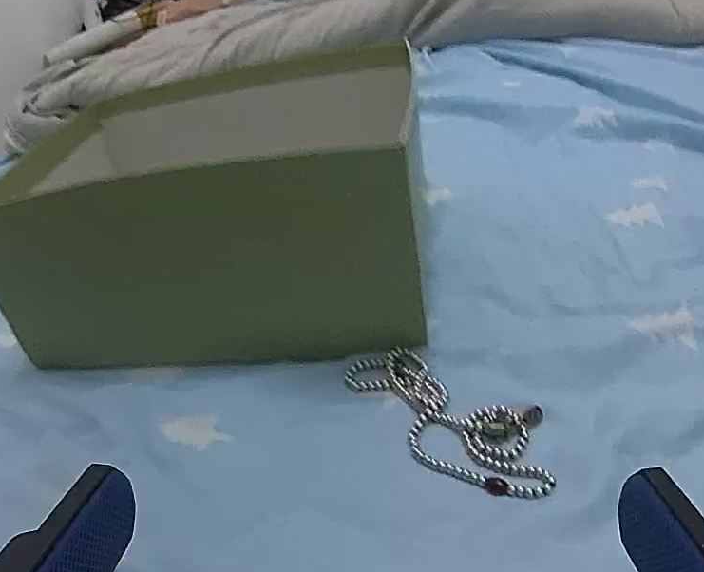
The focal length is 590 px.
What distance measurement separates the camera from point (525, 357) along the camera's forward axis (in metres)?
0.256

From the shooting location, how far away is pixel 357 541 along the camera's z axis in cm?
19.5

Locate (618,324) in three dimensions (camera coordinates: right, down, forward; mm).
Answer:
(127, 18, 258)

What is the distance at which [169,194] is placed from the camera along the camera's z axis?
0.244m

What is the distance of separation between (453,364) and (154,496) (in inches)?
5.70

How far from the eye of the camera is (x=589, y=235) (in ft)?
1.065

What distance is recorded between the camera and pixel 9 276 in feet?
0.914

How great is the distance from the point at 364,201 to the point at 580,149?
0.266 m

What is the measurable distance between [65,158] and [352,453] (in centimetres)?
28.6

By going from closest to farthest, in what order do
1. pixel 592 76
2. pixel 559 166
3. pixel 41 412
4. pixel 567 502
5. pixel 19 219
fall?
1. pixel 567 502
2. pixel 19 219
3. pixel 41 412
4. pixel 559 166
5. pixel 592 76

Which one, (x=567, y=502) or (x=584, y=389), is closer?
(x=567, y=502)

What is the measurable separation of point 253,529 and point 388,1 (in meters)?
0.728

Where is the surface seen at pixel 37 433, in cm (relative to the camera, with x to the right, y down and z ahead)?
(-16.8, 7.7, 27.2)

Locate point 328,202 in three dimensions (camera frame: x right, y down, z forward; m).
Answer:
(-0.010, -0.034, 0.236)

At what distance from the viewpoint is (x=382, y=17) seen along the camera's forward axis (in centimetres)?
74.2

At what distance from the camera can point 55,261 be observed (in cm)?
27.1

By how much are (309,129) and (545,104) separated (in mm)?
226

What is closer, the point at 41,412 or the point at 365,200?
the point at 365,200

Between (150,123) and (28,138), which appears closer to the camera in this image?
(150,123)

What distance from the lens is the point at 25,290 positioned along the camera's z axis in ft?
0.930

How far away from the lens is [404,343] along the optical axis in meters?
0.275

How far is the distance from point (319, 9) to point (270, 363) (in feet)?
2.140

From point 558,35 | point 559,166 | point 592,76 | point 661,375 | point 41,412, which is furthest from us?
point 558,35
